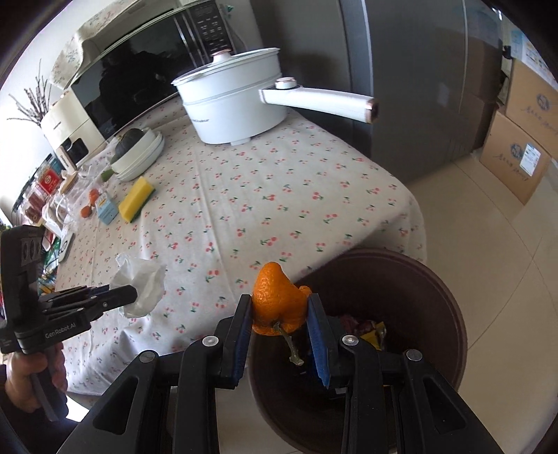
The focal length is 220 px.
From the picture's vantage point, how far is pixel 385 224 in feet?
0.79

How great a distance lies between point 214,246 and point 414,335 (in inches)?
13.00

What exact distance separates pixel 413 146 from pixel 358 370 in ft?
2.03

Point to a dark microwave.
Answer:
[140,66]

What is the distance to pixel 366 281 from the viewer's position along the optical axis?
0.979 ft

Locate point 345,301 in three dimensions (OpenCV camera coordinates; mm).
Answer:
(119, 101, 368)

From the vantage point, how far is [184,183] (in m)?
0.37

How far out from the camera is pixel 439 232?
1.686ft

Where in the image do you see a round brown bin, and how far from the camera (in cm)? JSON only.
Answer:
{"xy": [419, 290], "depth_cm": 23.8}

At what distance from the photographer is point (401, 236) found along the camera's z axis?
0.878 ft

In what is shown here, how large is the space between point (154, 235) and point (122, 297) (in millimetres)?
166

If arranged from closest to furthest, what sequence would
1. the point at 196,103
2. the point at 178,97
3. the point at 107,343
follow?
the point at 107,343, the point at 196,103, the point at 178,97

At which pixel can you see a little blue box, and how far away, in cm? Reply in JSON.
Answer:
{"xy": [106, 210], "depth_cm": 36.2}

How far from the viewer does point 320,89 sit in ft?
0.87

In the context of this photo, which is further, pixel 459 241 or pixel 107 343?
pixel 459 241

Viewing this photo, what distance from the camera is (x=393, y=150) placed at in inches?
17.83

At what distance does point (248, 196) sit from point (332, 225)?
0.434 feet

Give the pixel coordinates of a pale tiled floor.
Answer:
(488,244)

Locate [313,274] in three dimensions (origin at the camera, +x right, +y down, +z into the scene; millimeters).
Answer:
(38, 34, 250)

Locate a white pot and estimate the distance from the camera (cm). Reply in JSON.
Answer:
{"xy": [234, 105], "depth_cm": 32.6}

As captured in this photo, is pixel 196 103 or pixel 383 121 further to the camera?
pixel 383 121

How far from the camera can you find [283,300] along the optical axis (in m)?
0.10
